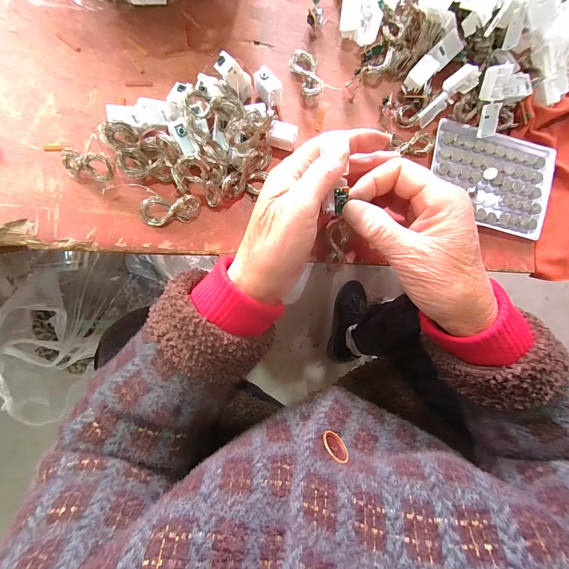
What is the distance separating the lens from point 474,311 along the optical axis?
6.81 inches

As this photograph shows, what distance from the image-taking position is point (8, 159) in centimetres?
22.1

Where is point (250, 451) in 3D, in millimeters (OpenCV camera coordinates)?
(-24, 119, 191)

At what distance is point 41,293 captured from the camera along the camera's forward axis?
1.591 ft

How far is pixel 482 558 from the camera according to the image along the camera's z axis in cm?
14.2

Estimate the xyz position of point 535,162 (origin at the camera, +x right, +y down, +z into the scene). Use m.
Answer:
(0.255, -0.124, 0.273)

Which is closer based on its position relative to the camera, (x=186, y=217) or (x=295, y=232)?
(x=295, y=232)

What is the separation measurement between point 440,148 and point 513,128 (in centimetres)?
8.9

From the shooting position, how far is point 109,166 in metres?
0.21

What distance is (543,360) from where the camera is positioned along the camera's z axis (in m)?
0.18

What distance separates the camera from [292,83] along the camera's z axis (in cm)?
25.3

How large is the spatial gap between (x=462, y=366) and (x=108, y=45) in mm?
399

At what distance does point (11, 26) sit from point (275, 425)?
0.40 metres

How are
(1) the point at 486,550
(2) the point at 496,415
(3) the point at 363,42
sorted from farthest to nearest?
1. (3) the point at 363,42
2. (2) the point at 496,415
3. (1) the point at 486,550

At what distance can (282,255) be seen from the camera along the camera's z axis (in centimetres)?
16.8

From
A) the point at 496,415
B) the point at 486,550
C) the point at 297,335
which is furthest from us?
the point at 297,335

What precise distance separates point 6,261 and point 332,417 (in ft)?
3.12

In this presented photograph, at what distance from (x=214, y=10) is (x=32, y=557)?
42.4 cm

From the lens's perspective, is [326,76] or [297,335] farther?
[297,335]

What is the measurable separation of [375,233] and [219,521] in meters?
0.19

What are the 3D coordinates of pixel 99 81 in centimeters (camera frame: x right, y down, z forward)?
(-16.0, -17.5, 23.3)

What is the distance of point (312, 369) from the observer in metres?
0.78

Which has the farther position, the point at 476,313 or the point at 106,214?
the point at 106,214
